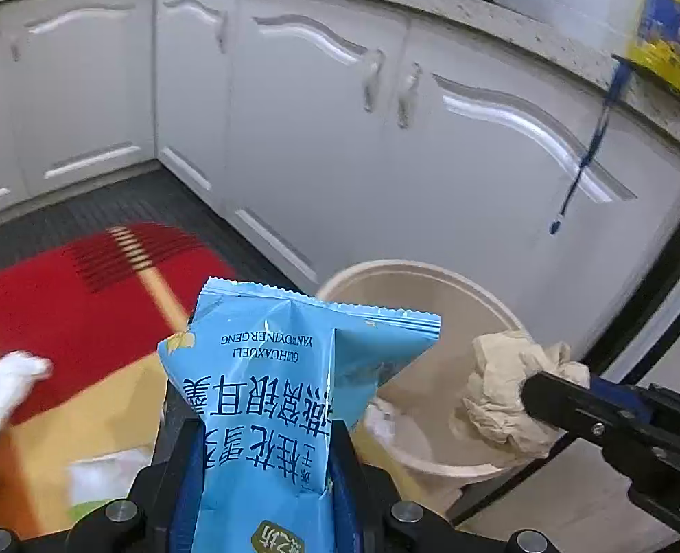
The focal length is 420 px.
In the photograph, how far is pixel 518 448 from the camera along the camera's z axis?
15.8cm

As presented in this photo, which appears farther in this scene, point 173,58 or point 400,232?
point 173,58

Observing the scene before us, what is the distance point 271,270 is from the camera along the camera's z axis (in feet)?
3.547

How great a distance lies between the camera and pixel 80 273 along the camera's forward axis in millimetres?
283

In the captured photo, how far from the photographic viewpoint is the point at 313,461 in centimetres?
9.7

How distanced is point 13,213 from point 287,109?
96.1 cm

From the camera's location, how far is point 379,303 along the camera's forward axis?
1.679 ft

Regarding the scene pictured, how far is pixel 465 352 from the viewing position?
0.525 m

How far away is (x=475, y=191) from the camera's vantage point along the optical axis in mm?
582

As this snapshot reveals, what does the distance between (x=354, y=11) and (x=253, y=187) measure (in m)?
0.514

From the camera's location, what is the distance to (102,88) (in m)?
1.052

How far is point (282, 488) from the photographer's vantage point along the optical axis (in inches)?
3.80

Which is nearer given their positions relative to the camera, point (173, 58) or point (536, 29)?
point (536, 29)

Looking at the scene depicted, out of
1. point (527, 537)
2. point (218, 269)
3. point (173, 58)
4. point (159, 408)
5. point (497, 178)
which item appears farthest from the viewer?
point (173, 58)

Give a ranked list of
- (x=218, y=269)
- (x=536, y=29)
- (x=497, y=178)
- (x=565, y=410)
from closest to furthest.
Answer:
(x=565, y=410)
(x=218, y=269)
(x=536, y=29)
(x=497, y=178)

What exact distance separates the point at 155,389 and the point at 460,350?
403 mm

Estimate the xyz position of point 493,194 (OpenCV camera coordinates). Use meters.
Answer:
(0.218, -0.117, 0.561)

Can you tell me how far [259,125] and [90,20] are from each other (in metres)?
0.647

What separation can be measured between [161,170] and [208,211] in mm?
323

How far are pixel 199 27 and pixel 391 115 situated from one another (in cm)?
61.8

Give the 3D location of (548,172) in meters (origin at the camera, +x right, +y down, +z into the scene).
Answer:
(0.273, -0.139, 0.489)

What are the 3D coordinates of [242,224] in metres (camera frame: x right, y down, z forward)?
(-0.249, -0.139, 1.076)
